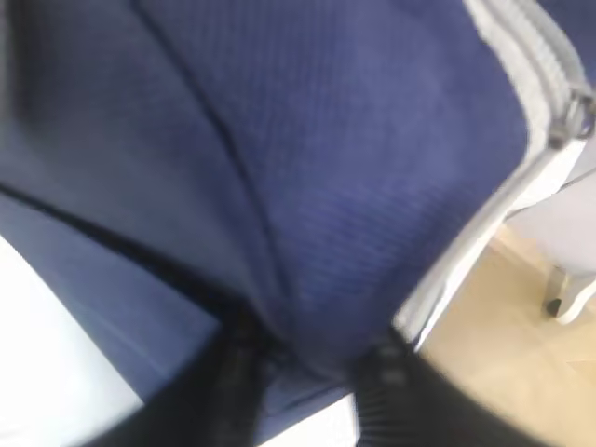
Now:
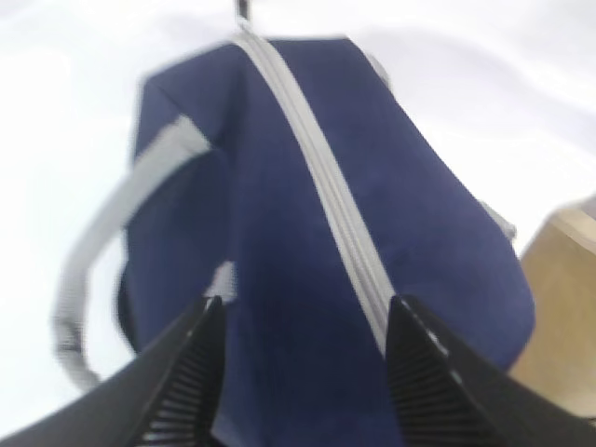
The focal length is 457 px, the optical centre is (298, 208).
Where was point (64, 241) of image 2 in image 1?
out of view
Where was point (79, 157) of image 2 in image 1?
out of view
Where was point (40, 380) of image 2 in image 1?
out of view
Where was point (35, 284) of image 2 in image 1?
out of view
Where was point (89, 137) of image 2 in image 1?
out of view
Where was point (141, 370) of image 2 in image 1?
on the gripper
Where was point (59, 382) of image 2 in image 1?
out of view
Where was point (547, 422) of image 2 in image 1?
on the gripper
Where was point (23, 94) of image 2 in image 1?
out of view
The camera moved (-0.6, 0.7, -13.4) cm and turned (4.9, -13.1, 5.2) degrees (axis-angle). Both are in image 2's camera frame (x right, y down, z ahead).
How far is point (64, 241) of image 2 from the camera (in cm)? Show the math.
Match in image 1: out of view, so can't triangulate
Estimated depth ≈ 39.7 cm
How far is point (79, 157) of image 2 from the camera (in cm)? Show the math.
Match in image 1: out of view, so can't triangulate
Estimated depth ≈ 43.4 cm
